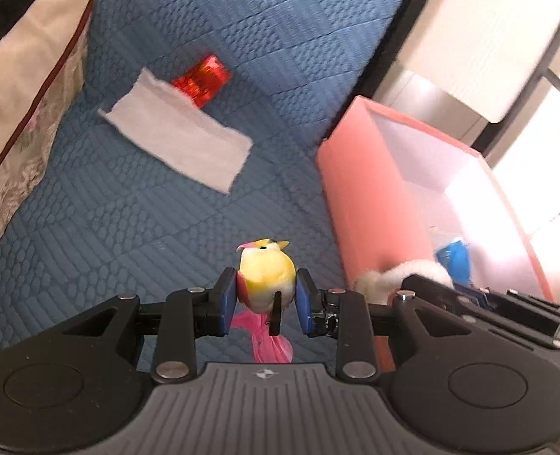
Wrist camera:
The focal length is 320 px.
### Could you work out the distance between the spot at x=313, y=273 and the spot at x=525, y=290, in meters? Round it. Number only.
0.36

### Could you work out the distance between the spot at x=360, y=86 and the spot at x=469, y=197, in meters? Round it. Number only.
0.32

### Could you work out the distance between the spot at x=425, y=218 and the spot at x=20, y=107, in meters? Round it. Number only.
0.58

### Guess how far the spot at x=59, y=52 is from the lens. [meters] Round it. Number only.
0.23

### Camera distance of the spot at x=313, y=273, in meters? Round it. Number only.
0.36

